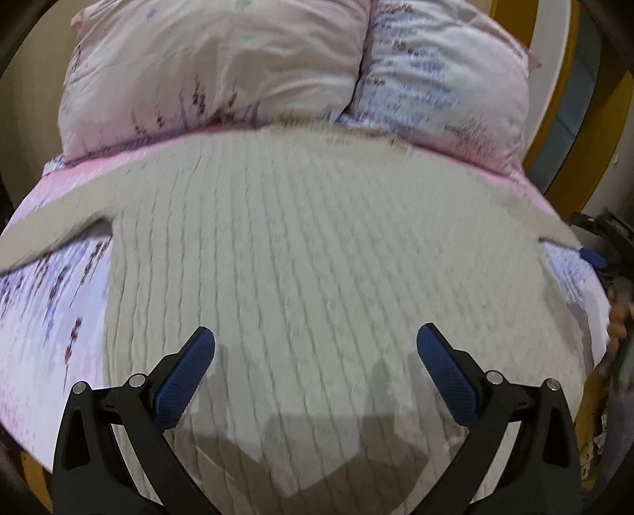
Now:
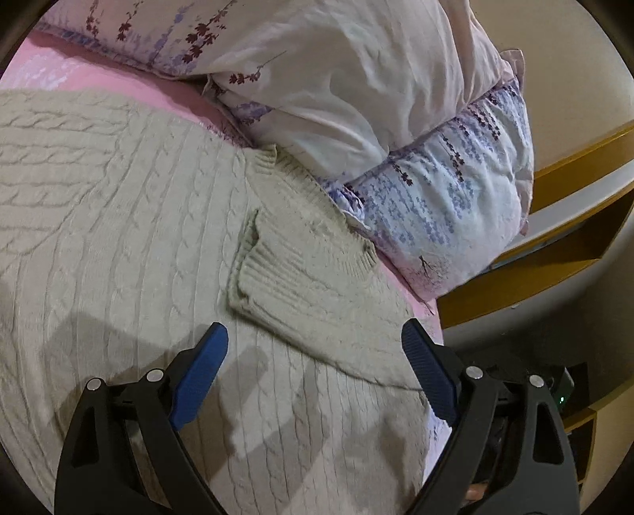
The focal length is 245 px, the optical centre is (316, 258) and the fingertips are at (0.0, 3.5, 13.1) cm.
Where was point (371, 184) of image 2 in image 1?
[363, 102]
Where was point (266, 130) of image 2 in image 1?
[267, 113]
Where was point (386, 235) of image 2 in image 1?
[401, 126]
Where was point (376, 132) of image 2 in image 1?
[329, 71]
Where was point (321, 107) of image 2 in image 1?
[278, 83]
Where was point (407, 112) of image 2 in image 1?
[326, 48]
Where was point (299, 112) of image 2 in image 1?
[271, 93]
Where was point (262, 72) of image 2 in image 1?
[236, 91]
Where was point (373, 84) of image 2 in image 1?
[286, 54]
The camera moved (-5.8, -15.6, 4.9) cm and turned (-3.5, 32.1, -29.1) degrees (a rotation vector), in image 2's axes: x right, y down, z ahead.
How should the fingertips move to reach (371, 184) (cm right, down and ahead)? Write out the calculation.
Same point in image 1: (363, 102)
Lens distortion: too large to triangulate
Depth by eye ≈ 29.1 cm
Right of the camera ≈ 6.9 cm
Down from the camera ≈ -9.3 cm
Offset = (right, down, depth) − fingertips = (6.9, -9.3, 29.1) − (0.0, 3.5, 13.1) = (6.9, -12.8, 16.0) cm
Is that point where the fingertips would close? no
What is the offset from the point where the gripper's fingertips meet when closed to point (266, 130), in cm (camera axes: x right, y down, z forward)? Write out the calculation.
Same point in image 1: (267, 113)
Lens distortion: too large to triangulate
Depth by eye ≈ 17.9 cm
Right of the camera ≈ -4.1 cm
Down from the camera ≈ -10.5 cm
Offset = (right, down, depth) − fingertips = (-4.1, -10.5, 17.9) − (0.0, 3.5, 13.1) = (-4.1, -14.0, 4.8) cm
Is that point where the fingertips would close? no
